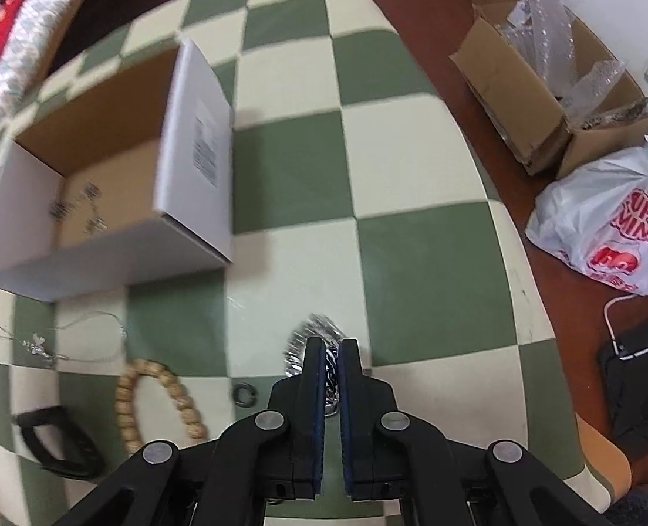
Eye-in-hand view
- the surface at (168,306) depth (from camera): 19.5 cm
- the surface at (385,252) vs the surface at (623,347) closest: the surface at (385,252)
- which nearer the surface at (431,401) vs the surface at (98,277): the surface at (431,401)
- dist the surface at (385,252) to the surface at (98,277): 16.4 cm
